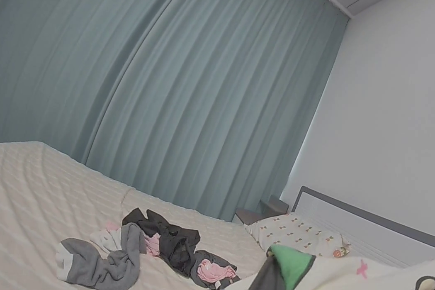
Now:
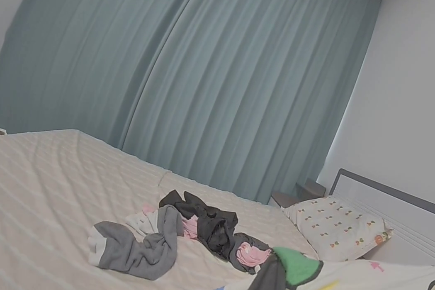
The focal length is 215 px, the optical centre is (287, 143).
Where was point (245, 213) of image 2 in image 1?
[208, 230]
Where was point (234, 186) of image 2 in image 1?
[198, 204]
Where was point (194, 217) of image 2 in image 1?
[156, 235]
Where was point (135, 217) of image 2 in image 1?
[99, 234]
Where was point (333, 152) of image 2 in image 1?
[295, 170]
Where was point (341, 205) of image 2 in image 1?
[302, 221]
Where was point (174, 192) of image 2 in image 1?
[137, 210]
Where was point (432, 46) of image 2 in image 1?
[390, 70]
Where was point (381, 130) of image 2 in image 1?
[340, 149]
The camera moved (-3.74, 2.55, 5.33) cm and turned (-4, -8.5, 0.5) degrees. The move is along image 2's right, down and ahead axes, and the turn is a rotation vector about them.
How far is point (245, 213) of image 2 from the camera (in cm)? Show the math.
Match in image 1: (208, 230)
Lens distortion: too large to triangulate
Estimated depth ≈ 120.3 cm
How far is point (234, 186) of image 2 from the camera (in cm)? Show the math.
Match in image 1: (198, 204)
Lens distortion: too large to triangulate
Estimated depth ≈ 176.2 cm
